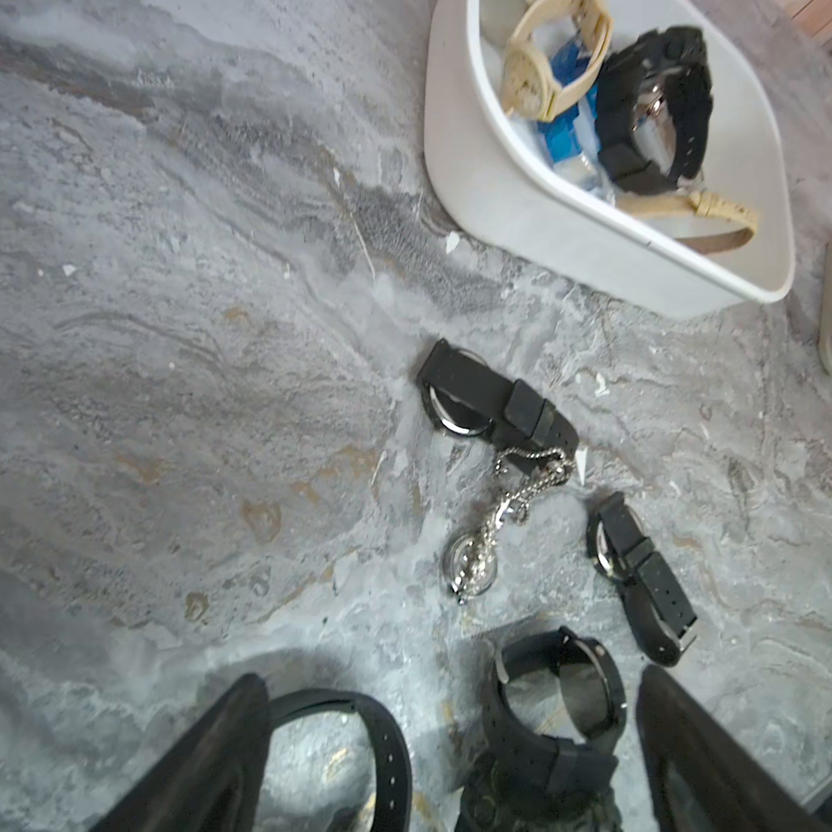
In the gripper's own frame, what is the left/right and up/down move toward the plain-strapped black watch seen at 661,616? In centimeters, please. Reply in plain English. Move the gripper 10.8 cm to the right and 10.3 cm down.
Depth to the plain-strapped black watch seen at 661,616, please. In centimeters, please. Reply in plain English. Roughly 24.1 cm from the viewpoint.
